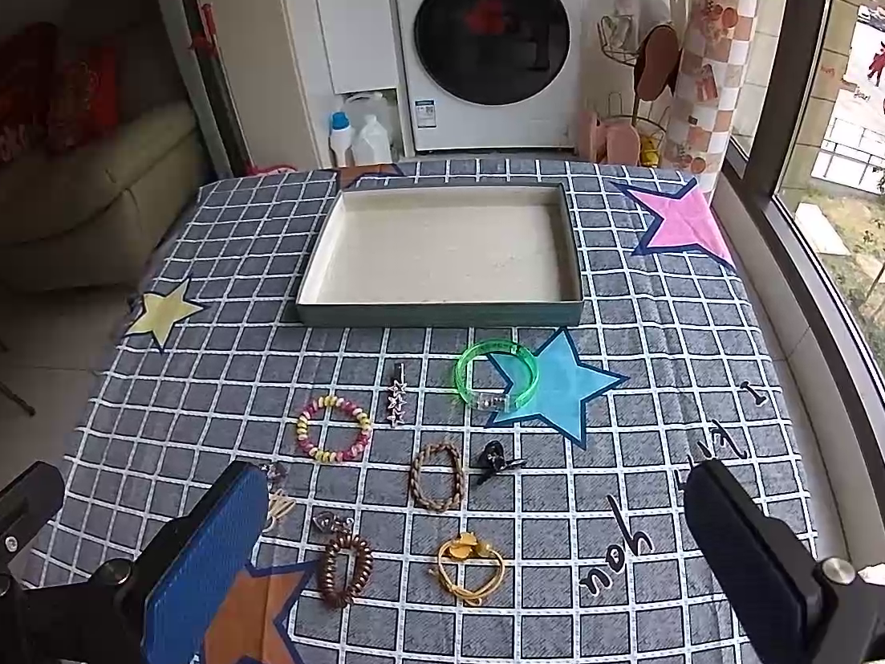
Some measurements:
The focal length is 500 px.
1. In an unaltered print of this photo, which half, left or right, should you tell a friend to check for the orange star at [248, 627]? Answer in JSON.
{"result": "left"}
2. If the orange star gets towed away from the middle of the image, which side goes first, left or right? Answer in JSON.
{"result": "left"}
